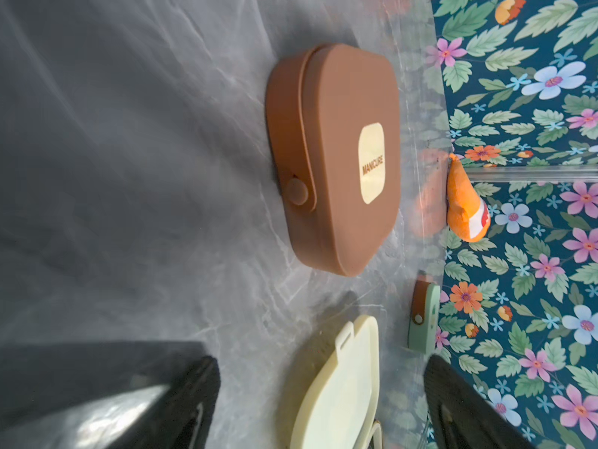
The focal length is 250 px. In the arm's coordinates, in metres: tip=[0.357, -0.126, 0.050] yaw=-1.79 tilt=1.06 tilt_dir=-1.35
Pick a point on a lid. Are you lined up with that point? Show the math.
Lid: at (336, 412)
Going straight down, the gripper lands at: (255, 339)
Error right in the image ≈ 0.058 m
Error up in the image ≈ -0.070 m
Image right, in the arm's axes = (cos(yaw), sin(yaw)) = (cos(-1.79), sin(-1.79)) = (-0.217, -0.976)
Image up, in the arm's axes = (-sin(yaw), cos(yaw)) = (0.976, -0.217)
Move = error right × image right + error up × image up = 0.058 × (-0.217, -0.976) + (-0.070) × (0.976, -0.217) = (-0.081, -0.041) m
Target = tip + move = (0.357, -0.126) + (-0.081, -0.041) = (0.276, -0.167) m
Distance to move = √((-0.081)² + (-0.041)²) = 0.091 m
Lined up (within 0.02 m)? 0.091 ≥ 0.02, so no
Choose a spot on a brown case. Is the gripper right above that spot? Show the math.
Brown case: at (332, 92)
Going straight down, the gripper lands at: (255, 339)
Error right in the image ≈ 0.015 m
Error up in the image ≈ 0.102 m
Image right, in the arm's axes = (cos(yaw), sin(yaw)) = (cos(-1.79), sin(-1.79)) = (-0.217, -0.976)
Image up, in the arm's axes = (-sin(yaw), cos(yaw)) = (0.976, -0.217)
Move = error right × image right + error up × image up = 0.015 × (-0.217, -0.976) + 0.102 × (0.976, -0.217) = (0.096, -0.037) m
Target = tip + move = (0.357, -0.126) + (0.096, -0.037) = (0.453, -0.163) m
Distance to move = √(0.096² + (-0.037)²) = 0.103 m
Lined up (within 0.02 m)? 0.103 ≥ 0.02, so no
